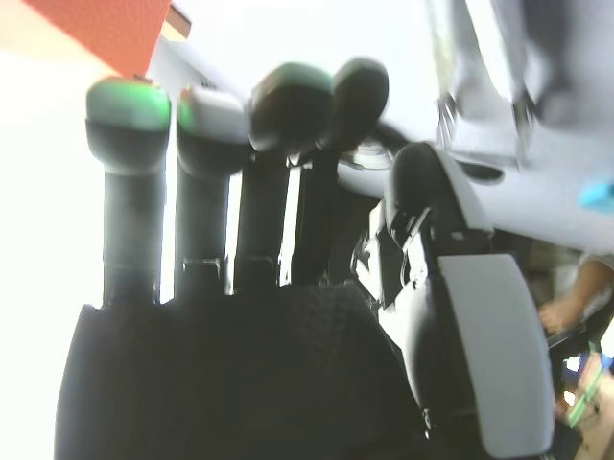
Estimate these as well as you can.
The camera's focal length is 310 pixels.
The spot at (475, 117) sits 27.5 cm from the camera.
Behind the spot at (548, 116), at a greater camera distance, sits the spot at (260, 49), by 5.6 cm.
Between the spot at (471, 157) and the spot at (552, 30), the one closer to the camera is the spot at (552, 30).
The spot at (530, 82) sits 20.5 cm from the camera.
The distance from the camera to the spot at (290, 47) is 26.8 cm.
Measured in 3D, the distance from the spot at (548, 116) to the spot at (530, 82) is 4.7 cm.
